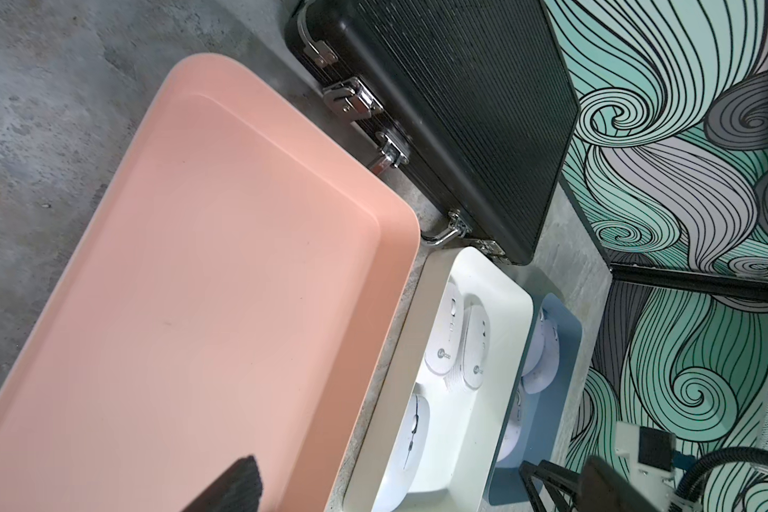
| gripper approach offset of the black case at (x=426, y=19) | 221mm |
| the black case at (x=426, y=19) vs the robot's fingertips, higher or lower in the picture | higher |
